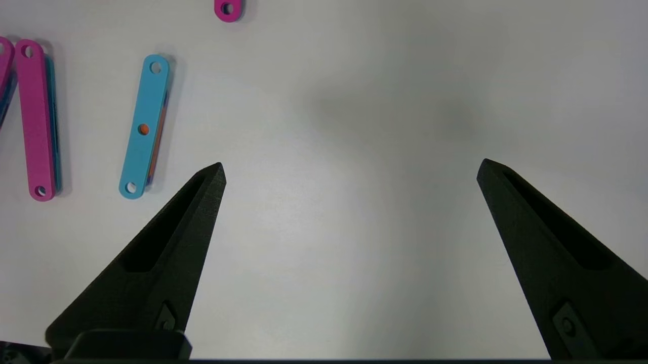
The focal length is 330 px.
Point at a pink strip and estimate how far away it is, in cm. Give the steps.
Position in the image: (35, 121)
Edge pixels: (28, 40), (42, 200)
Size in pixels = √((42 - 28)² + (200 - 40)²) = 161 px
Actual size ≈ 12.9 cm
Distance from the camera = focal length · actual size / size in pixels = 330 · 12.9 / 161 = 26.4 cm
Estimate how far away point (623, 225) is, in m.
0.287
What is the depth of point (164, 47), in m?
0.267
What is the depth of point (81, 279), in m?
0.302
